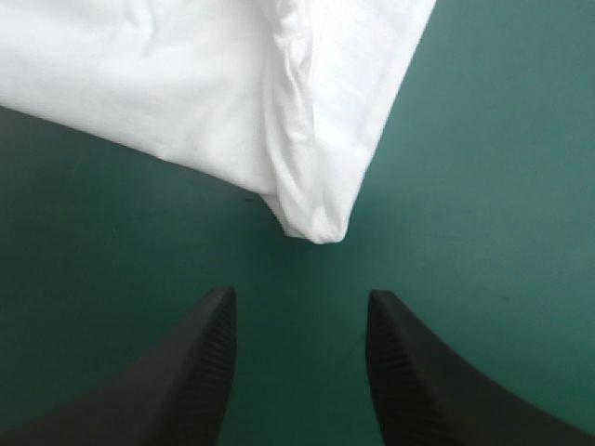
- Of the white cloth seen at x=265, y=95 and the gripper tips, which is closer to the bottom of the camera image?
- The gripper tips.
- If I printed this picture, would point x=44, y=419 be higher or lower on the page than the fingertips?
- Lower.
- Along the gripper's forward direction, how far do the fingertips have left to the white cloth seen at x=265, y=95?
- 8.5 cm.
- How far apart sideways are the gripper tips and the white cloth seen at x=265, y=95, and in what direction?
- Left by 1.4 cm.
